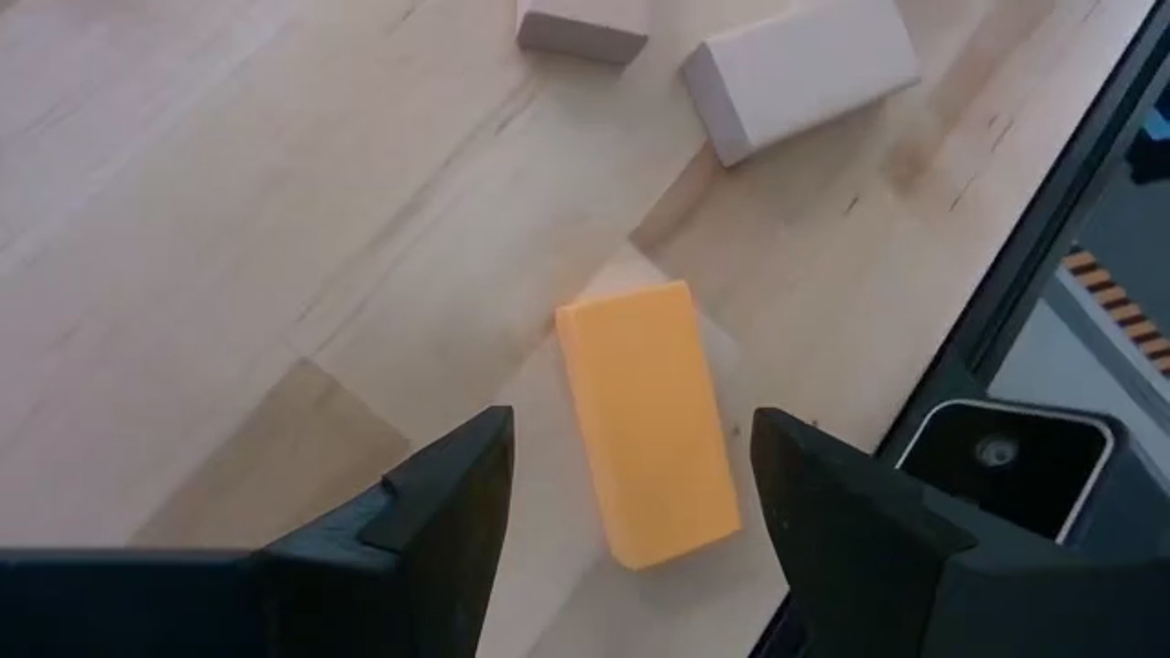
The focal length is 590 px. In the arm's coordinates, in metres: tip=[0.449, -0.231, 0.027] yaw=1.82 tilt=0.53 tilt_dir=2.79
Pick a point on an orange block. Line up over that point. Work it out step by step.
Orange block: pixel (651, 424)
Going straight down, the gripper lands at: (603, 429)
Gap right in the image ≈ 0.012 m
Gap up in the image ≈ 0.001 m
Image right, in the arm's axes = (cos(yaw), sin(yaw)) = (cos(1.82), sin(1.82)) = (-0.247, 0.969)
Image up, in the arm's axes = (-sin(yaw), cos(yaw)) = (-0.969, -0.247)
Move = gap right * image right + gap up * image up = 0.012 * (-0.247, 0.969) + 0.001 * (-0.969, -0.247) = (-0.004, 0.011) m
Goal = tip + move = (0.449, -0.231) + (-0.004, 0.011) = (0.445, -0.220) m
Distance to move = sqrt((-0.004)^2 + 0.011^2) = 0.012 m
Lined up to begin with (within 0.02 m)? 0.012 < 0.02, so yes
